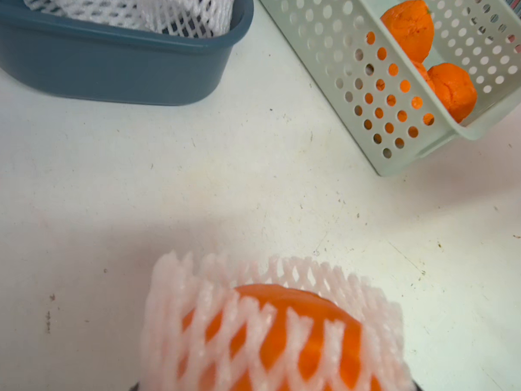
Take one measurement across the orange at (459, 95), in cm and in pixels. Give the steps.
True span ≈ 5.4 cm
Edge pixels: (438, 65), (471, 112)
Span in the image = √((471 − 438)² + (112 − 65)²) = 57 px
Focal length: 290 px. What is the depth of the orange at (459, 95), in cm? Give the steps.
Depth = focal length × true span / span in the image = 290 × 5.4 / 57 = 27.5 cm
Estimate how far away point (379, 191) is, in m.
0.262
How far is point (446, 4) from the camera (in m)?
0.370
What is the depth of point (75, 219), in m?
0.162
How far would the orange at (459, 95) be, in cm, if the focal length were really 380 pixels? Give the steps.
Depth = focal length × true span / span in the image = 380 × 5.4 / 57 = 36.0 cm
